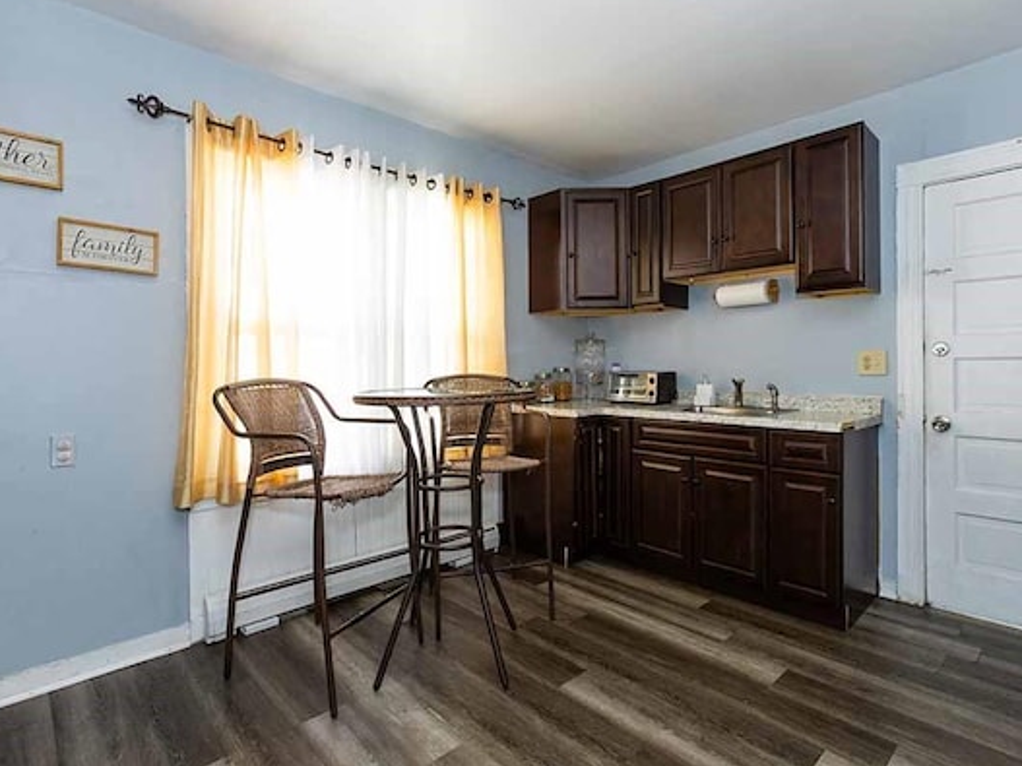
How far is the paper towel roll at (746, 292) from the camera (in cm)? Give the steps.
Endpoints: (714, 299), (779, 290)
Real size ≈ 37.6 cm
Size in pixels = √((779 - 714)² + (299 - 290)²) = 66 px
Focal length ≈ 580 px
Depth = focal length · real size / size in pixels = 580 · 37.6 / 66 = 330.4 cm
